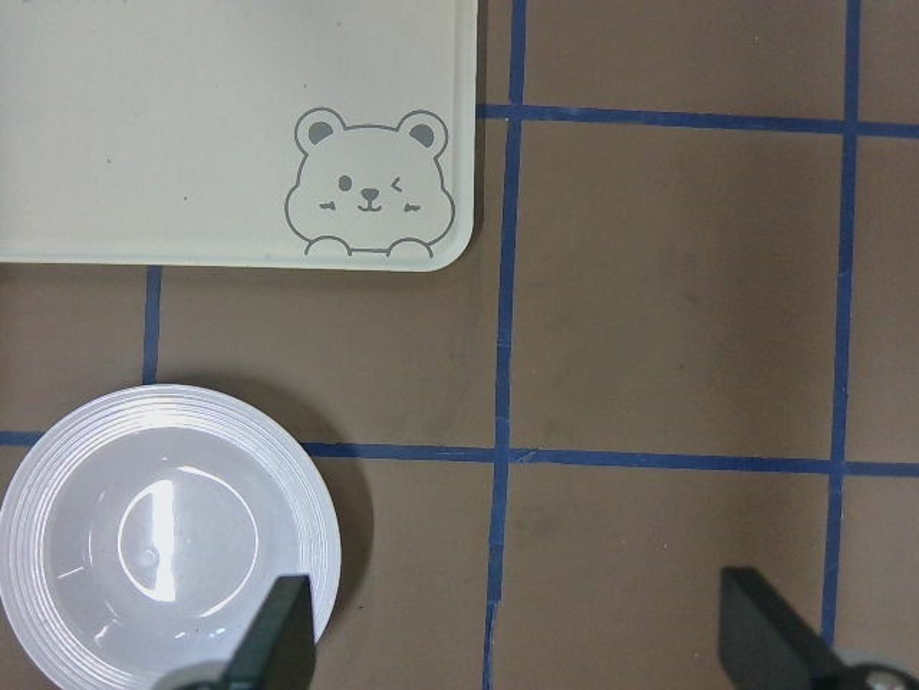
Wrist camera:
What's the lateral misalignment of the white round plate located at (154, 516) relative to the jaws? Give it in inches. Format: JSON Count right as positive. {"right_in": -8.9}
